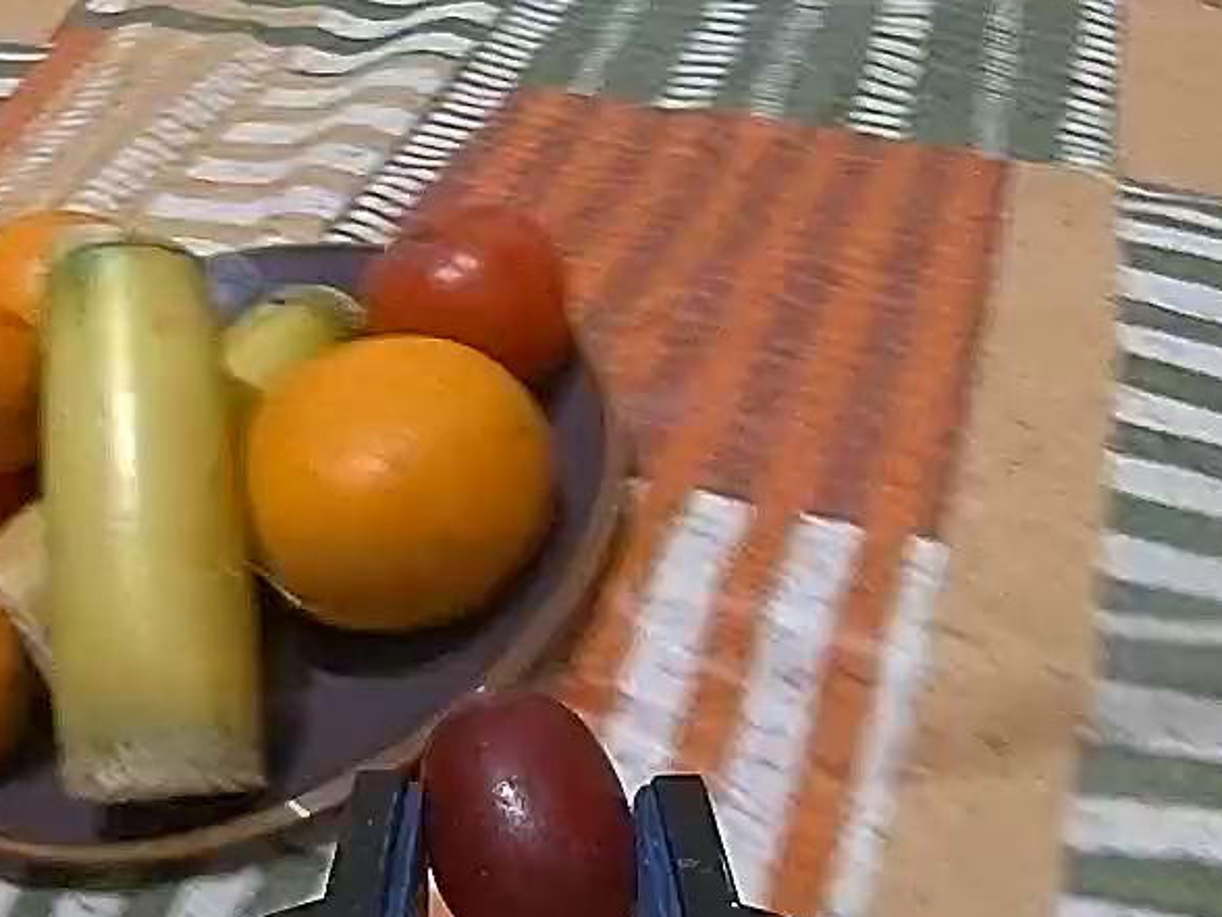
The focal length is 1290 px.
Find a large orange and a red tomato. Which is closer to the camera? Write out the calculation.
Large orange: at (395, 456), depth ≈ 23.8 cm
Red tomato: at (474, 277), depth ≈ 27.8 cm
Comparison: 23.8 < 27.8
Closer: large orange
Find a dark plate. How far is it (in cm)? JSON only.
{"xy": [348, 701], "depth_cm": 25.0}
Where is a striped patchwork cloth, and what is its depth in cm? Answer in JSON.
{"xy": [1133, 587], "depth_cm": 24.8}
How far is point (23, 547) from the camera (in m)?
0.248
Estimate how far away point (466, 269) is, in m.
0.279
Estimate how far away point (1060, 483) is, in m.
0.269
